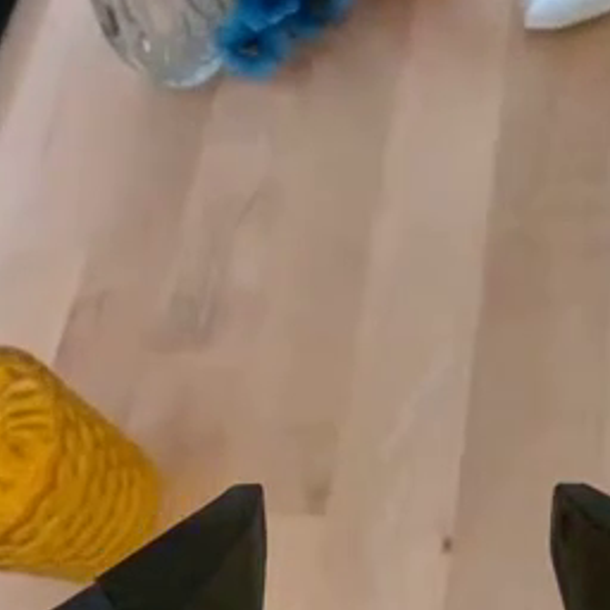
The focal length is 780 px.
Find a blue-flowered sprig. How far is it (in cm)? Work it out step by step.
Pixel: (282, 22)
Edges: (225, 20), (341, 20)
Size in the image = 341 - 225 = 116 px
Actual size ~ 5.6 cm
Distance = focal length * actual size / size in the image = 780 * 5.6 / 116 = 37.7 cm
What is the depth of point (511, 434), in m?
0.270
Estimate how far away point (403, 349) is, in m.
0.296
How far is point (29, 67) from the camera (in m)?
0.436
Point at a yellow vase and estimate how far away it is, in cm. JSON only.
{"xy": [8, 482], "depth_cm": 23.1}
